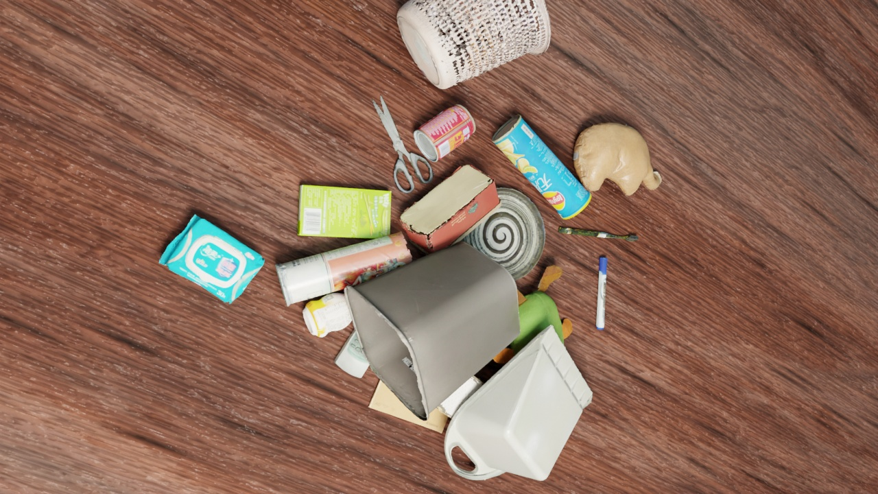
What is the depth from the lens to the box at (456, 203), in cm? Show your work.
Edges: (411, 241), (490, 178)
True size parallel to the image plane ≈ 17.7 cm
Size in the image = √((490 − 411)² + (241 − 178)²) = 101 px
Focal length ≈ 630 px
Depth = focal length × true size / size in the image = 630 × 17.7 / 101 = 110.4 cm
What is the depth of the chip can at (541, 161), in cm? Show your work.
Edges: (502, 124), (581, 212)
True size parallel to the image plane ≈ 22.2 cm
Size in the image = √((581 − 502)² + (212 − 124)²) = 118 px
Depth = focal length × true size / size in the image = 630 × 22.2 / 118 = 118.5 cm
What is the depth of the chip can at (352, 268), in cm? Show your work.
Edges: (280, 286), (408, 249)
True size parallel to the image plane ≈ 22.0 cm
Size in the image = √((408 − 280)² + (286 − 249)²) = 133 px
Depth = focal length × true size / size in the image = 630 × 22.0 / 133 = 104.2 cm
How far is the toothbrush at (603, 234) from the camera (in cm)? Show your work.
Edges: (558, 230), (638, 238)
True size parallel to the image plane ≈ 16.2 cm
Size in the image = √((638 − 558)² + (238 − 230)²) = 80 px
Depth = focal length × true size / size in the image = 630 × 16.2 / 80 = 127.6 cm
